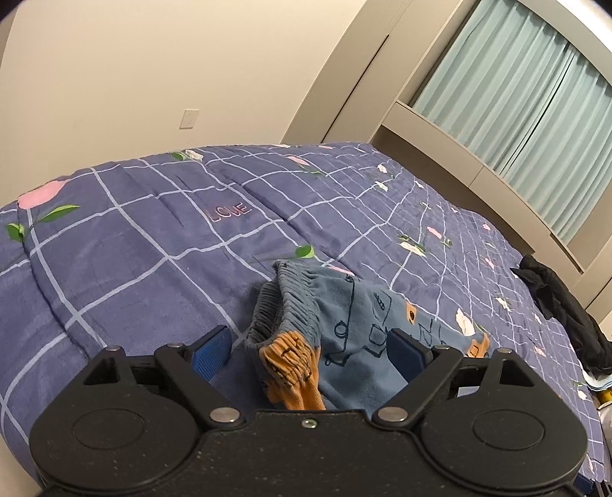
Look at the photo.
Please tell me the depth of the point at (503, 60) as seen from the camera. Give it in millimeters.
Somewhere near 1412 mm.
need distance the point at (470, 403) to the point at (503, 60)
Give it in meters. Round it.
That's roughly 2.59 m.
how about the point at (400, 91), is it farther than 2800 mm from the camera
No
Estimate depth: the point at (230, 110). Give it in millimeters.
I'd say 1267 mm.
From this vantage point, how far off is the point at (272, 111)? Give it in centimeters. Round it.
Depth: 157 cm.
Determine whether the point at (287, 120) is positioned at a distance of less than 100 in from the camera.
Yes
